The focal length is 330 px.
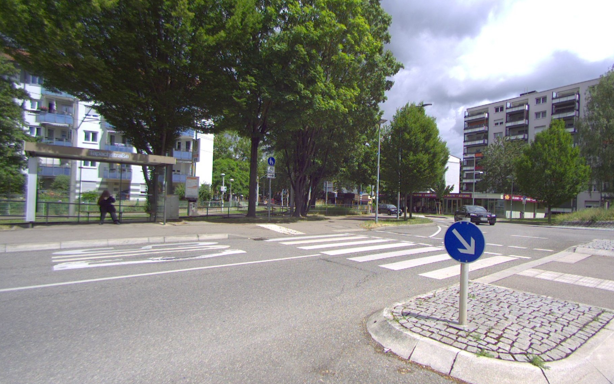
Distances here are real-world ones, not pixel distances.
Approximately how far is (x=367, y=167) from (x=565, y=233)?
1913cm

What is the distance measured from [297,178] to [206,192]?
79.5ft

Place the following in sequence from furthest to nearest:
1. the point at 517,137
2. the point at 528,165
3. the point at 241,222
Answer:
the point at 517,137, the point at 528,165, the point at 241,222

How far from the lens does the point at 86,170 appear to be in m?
37.6

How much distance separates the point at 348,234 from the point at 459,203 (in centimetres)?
4901

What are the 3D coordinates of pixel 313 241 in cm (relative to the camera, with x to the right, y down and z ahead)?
(21, 149, 1037)

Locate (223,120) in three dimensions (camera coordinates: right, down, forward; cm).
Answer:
(-392, -319, 1562)

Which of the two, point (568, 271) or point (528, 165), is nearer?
point (568, 271)

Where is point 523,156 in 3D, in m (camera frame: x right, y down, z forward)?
(23.27, -3.65, 35.63)

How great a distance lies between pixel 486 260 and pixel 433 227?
30.9ft

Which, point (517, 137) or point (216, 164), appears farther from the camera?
point (517, 137)

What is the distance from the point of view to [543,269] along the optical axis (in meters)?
6.58

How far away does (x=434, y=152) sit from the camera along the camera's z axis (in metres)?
19.8

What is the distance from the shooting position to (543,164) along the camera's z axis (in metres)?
34.0

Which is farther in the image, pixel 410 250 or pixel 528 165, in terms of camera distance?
pixel 528 165

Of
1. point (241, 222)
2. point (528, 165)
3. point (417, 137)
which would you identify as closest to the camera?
point (241, 222)

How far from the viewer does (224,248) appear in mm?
8573

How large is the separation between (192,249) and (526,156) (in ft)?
124

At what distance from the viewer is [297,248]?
8.94 metres

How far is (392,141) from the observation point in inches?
813

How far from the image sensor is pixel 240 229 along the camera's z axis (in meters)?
12.1

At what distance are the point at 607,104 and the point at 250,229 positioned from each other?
46646 millimetres

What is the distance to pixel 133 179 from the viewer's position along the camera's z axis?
39386 millimetres
